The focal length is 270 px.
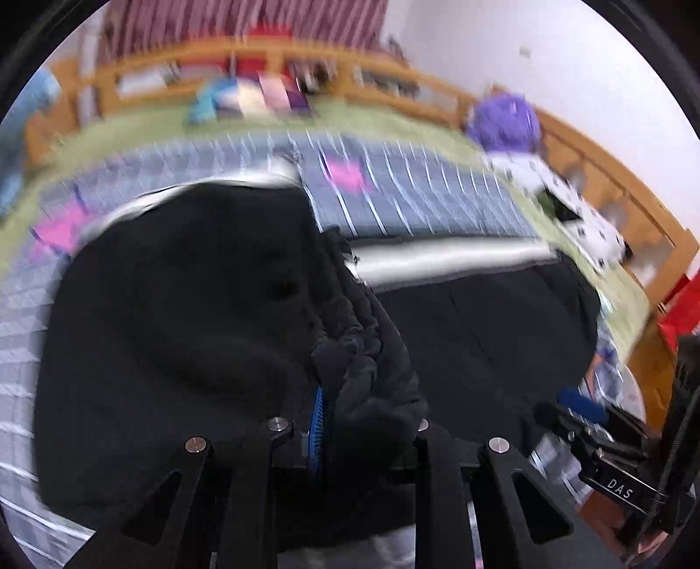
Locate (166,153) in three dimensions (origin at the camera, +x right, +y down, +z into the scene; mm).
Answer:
(-316, -267, 342)

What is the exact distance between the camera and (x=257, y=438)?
0.071m

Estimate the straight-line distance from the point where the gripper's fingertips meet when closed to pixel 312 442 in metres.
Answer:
0.058

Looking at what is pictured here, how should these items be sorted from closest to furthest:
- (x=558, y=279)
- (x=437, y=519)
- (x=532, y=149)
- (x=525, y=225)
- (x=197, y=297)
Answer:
(x=437, y=519) < (x=197, y=297) < (x=558, y=279) < (x=525, y=225) < (x=532, y=149)

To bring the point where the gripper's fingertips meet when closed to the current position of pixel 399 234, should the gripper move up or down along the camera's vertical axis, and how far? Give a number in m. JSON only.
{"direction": "up", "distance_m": 0.120}

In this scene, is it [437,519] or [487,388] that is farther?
[487,388]

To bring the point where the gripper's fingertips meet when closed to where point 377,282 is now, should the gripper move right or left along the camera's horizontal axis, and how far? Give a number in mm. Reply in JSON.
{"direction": "right", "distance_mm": 31}

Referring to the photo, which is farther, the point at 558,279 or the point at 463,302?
the point at 558,279

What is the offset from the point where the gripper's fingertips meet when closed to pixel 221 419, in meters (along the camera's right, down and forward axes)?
(-0.072, 0.032, 0.005)

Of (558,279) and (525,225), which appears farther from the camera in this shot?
(525,225)

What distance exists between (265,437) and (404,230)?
1.075 feet

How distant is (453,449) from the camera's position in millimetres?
65

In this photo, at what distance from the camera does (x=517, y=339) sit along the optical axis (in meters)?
0.248

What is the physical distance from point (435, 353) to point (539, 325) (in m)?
0.162

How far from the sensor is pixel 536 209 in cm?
67.5

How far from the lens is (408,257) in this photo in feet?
0.919

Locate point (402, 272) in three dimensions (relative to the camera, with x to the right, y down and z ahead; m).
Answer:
(0.057, -0.033, 0.267)

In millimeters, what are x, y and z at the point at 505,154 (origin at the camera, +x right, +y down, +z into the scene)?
(655, -616, 838)

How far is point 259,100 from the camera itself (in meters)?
0.535

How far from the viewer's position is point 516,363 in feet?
0.753

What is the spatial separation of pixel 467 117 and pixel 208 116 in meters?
1.260

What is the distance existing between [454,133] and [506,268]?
1.139 metres

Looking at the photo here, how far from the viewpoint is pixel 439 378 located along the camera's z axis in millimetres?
206

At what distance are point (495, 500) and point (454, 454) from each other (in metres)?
0.019

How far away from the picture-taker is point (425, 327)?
0.232 metres

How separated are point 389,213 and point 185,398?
0.337 meters

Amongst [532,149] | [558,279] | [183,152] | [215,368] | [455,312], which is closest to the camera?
[215,368]
